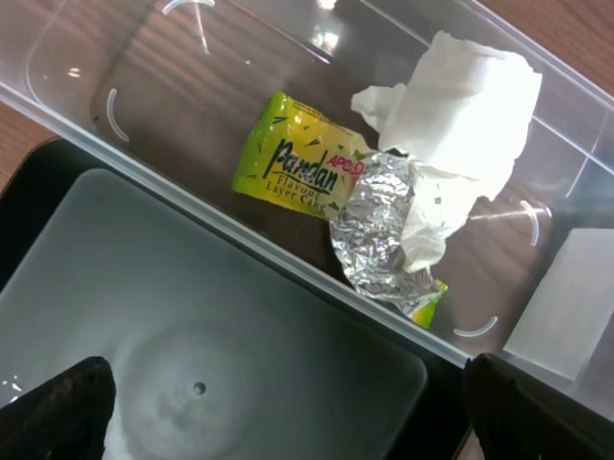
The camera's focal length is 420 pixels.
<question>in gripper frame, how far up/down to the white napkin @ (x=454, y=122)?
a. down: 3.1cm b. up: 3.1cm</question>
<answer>b</answer>
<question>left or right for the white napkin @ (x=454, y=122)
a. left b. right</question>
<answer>b</answer>
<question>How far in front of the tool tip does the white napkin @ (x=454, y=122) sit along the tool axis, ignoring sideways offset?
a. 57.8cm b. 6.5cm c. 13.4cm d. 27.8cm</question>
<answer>c</answer>
